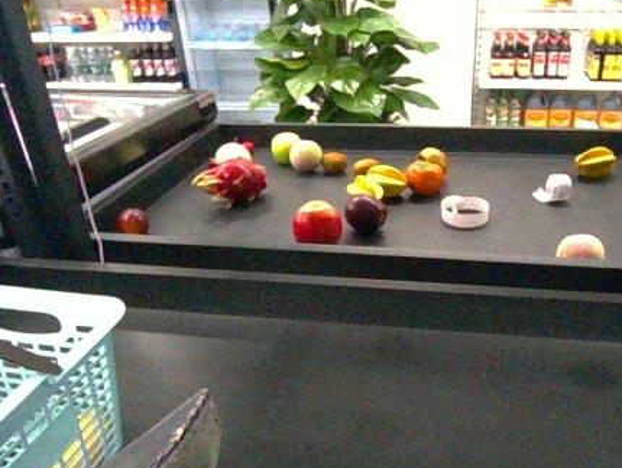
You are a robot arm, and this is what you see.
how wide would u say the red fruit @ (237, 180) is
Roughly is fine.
0.1 m
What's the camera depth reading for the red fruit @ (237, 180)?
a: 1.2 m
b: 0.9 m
a: 1.2 m
